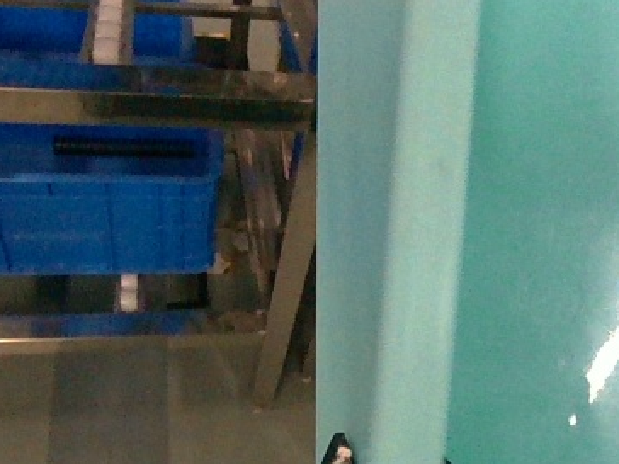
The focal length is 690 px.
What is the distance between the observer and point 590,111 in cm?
15.1

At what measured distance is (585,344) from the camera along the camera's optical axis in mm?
145

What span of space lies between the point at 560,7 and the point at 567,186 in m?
0.039

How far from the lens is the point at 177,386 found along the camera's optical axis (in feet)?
3.618

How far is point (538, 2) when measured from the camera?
0.500 feet

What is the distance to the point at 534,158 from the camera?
0.497ft

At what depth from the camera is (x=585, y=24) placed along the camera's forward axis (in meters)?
0.152

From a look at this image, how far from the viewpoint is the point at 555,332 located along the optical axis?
0.475 ft

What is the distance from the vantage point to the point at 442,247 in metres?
0.066

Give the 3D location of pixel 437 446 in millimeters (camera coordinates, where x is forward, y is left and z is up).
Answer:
(67, -13, -22)

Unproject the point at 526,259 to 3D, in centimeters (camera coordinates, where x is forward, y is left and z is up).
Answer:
(14.8, -4.7, -0.6)

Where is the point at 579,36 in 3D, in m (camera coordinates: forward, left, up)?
(0.152, -0.059, 0.043)

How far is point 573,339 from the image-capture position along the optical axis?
0.476 feet
